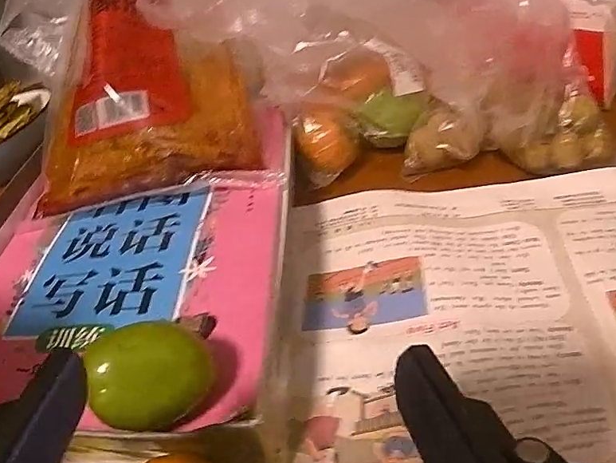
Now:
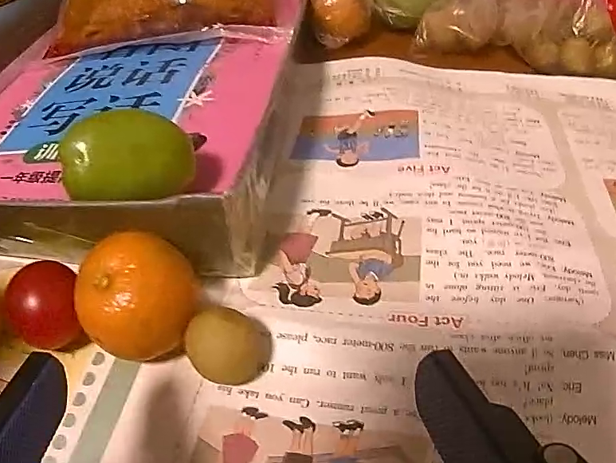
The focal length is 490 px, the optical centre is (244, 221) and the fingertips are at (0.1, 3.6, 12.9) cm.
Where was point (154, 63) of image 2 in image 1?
[148, 223]
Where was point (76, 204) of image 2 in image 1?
[110, 434]
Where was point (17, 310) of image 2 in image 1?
out of view
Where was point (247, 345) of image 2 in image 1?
out of view
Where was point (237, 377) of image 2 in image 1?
out of view
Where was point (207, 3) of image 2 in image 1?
[191, 152]
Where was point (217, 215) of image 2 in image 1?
[248, 437]
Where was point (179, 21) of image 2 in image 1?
[166, 174]
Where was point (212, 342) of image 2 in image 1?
out of view
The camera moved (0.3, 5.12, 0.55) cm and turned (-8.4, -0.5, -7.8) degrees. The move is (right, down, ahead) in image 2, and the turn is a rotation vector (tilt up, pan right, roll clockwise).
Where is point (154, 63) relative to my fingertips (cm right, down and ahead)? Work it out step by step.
Same point in image 1: (148, 223)
Lens distortion: too large to triangulate
Estimated depth ~ 31.1 cm
Right of the camera ~ -6.0 cm
Down from the camera ~ -10.5 cm
Offset = (right, down, depth) - fingertips = (-6.0, -10.5, 31.1) - (0.1, 3.6, 12.9) = (-6.1, -14.1, 18.2) cm
Between the fingers? no
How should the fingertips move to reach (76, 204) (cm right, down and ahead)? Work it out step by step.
Same point in image 1: (110, 434)
Lens distortion: too large to triangulate
Estimated depth ~ 16.2 cm
Right of the camera ~ -5.8 cm
Down from the camera ~ -0.6 cm
Offset = (right, down, depth) - fingertips = (-5.8, -0.6, 16.2) - (0.1, 3.6, 12.9) = (-5.9, -4.2, 3.3) cm
Between the fingers? no
